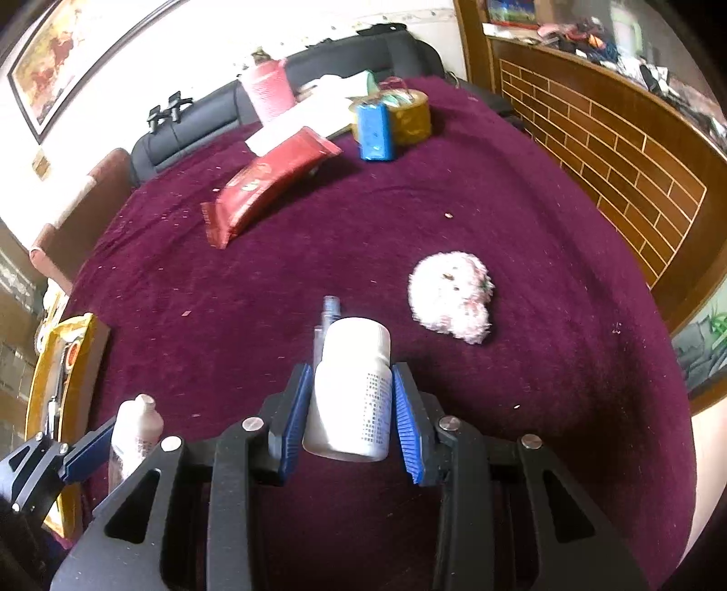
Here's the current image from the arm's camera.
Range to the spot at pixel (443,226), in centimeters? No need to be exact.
21
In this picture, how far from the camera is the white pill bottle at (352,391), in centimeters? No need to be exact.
10
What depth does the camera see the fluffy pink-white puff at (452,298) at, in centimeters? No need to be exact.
14
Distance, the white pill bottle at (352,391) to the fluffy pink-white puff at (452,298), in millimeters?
75
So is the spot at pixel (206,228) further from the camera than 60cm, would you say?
No.
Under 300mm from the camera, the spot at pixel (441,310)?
Yes.
